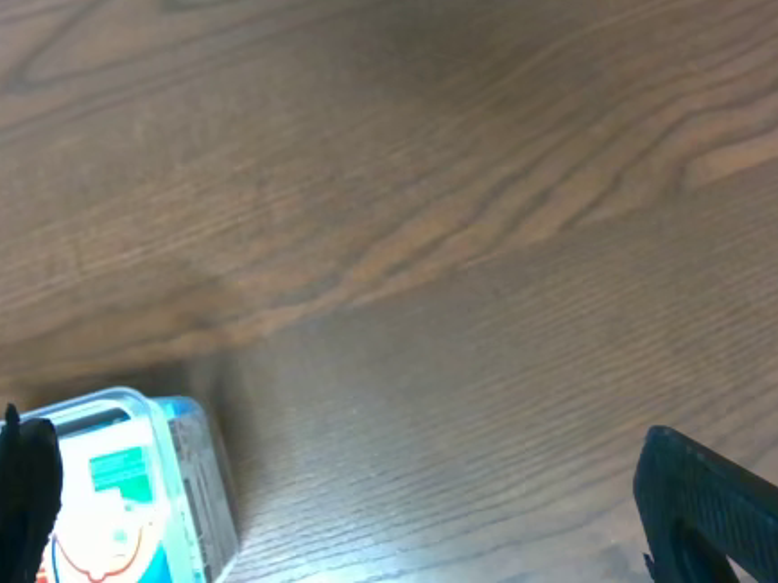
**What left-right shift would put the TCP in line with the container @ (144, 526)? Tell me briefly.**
Close to 11.6 cm to the left.

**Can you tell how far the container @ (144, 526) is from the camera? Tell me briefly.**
Looks like 32.7 cm.

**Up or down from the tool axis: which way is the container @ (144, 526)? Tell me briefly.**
The gripper should go down.

